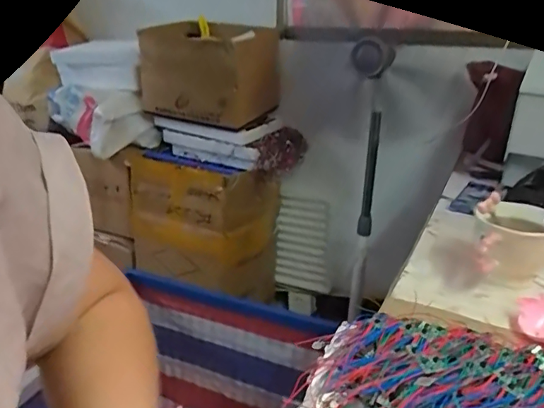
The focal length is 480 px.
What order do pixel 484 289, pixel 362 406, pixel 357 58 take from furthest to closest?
pixel 357 58 → pixel 484 289 → pixel 362 406

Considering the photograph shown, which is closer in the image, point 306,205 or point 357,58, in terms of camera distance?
point 357,58

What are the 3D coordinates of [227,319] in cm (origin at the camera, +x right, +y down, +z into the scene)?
(-10.6, 27.2, 113.6)

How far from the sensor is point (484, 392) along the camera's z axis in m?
0.369

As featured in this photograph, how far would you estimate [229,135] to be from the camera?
1496 mm

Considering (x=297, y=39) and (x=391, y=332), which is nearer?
(x=391, y=332)

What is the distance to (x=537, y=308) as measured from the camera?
0.533 meters

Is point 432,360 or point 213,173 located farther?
point 213,173

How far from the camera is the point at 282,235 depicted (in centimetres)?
185.6

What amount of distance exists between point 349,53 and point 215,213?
59.9 cm

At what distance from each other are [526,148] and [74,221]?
2.805 feet

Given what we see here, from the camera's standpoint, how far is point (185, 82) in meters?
1.551

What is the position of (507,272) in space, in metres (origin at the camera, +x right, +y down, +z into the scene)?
(0.297, 0.086, 0.608)

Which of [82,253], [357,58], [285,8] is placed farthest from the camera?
[285,8]

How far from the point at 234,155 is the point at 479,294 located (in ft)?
3.298

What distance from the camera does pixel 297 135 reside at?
1705 mm

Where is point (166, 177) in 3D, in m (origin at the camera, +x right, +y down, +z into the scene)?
(-0.344, -0.086, 1.567)

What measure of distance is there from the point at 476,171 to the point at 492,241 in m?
0.606

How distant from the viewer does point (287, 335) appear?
106.7 cm

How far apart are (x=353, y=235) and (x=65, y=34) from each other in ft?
4.762

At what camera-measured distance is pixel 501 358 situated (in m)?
0.393

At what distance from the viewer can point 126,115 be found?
5.481 feet
